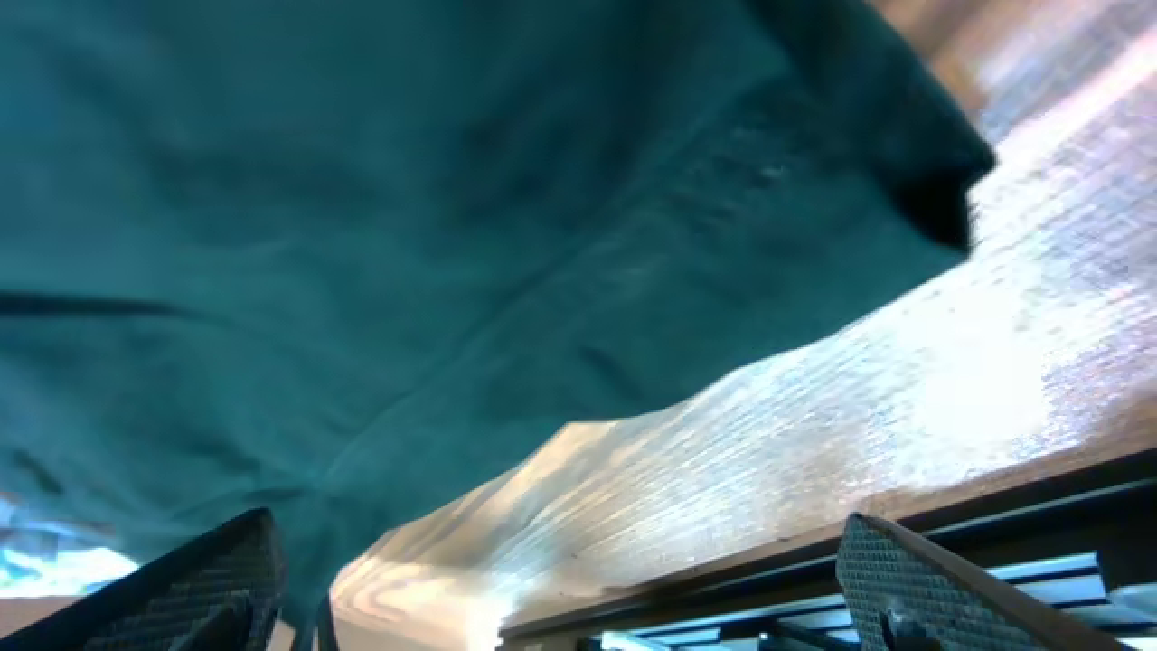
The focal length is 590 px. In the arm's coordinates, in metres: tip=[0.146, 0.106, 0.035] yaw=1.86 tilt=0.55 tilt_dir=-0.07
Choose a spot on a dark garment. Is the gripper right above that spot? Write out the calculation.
Dark garment: at (407, 228)
Where the gripper would land: (622, 310)
Gap right in the picture ≈ -0.044 m
Gap up in the picture ≈ 0.015 m
Picture right, in the arm's axes = (cos(yaw), sin(yaw)) = (cos(1.86), sin(1.86)) = (-0.285, 0.958)
Picture up, in the arm's axes = (-sin(yaw), cos(yaw)) = (-0.958, -0.285)
Move = gap right · picture right + gap up · picture up = -0.044 · (-0.285, 0.958) + 0.015 · (-0.958, -0.285) = (-0.002, -0.046) m
New position = tip + move = (0.146, 0.106) + (-0.002, -0.046) = (0.144, 0.060) m
Distance to move = √((-0.002)² + (-0.046)²) = 0.046 m
Lined up (within 0.02 m)? 0.046 ≥ 0.02, so no
